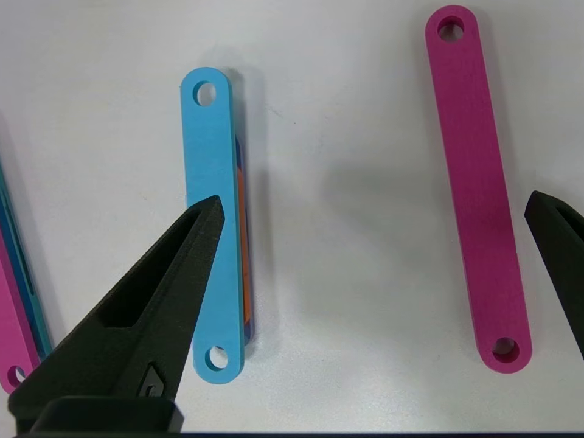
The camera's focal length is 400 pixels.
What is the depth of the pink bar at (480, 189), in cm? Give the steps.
True size ~ 1.8 cm
Edge pixels: (452, 194), (505, 185)
Size in the image = sqrt((505 - 452)**2 + (194 - 185)**2) = 54 px
Distance from the camera = focal length * true size / size in the image = 400 * 1.8 / 54 = 13.3 cm
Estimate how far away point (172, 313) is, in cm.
9.0
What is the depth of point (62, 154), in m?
0.174
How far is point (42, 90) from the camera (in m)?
0.175
